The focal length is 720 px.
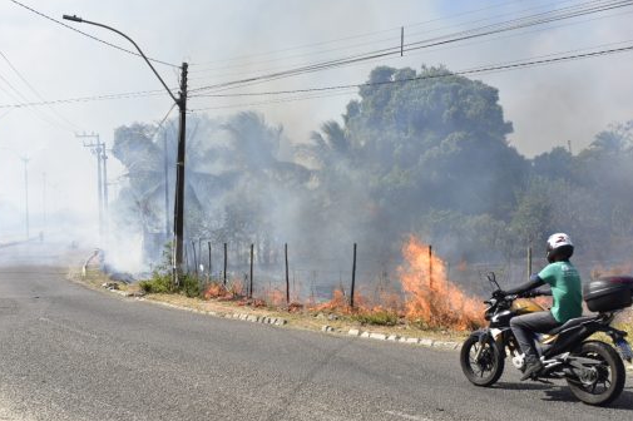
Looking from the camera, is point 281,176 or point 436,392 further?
point 281,176

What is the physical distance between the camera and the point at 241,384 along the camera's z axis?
8.16 metres

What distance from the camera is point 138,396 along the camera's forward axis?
7.65 m

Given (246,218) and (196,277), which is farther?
(246,218)

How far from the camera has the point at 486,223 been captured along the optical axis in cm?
4798

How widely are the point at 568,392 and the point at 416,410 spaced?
1802mm

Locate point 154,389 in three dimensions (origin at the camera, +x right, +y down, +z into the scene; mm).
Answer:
(-1787, 1983, 7998)

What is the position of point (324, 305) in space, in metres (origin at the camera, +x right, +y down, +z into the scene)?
(0.18, 2.22, 16.70)

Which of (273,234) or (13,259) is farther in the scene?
(273,234)

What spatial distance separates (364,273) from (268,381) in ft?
139

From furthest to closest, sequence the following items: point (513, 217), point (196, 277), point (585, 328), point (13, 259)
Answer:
point (513, 217) → point (13, 259) → point (196, 277) → point (585, 328)

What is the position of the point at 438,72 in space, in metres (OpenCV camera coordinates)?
(9.86, -11.19, 58.11)

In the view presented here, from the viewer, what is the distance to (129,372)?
8.98 metres

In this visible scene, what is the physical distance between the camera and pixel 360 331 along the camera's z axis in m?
13.0

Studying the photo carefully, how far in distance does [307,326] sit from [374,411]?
734 cm

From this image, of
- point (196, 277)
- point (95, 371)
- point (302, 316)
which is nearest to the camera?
point (95, 371)

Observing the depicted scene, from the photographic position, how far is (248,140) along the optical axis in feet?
197

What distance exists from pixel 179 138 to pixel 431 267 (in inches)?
465

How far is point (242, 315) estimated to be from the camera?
16.2m

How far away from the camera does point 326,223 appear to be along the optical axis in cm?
5584

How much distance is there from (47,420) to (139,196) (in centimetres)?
5721

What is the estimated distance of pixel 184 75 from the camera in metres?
23.3

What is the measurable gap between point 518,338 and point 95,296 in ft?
51.6
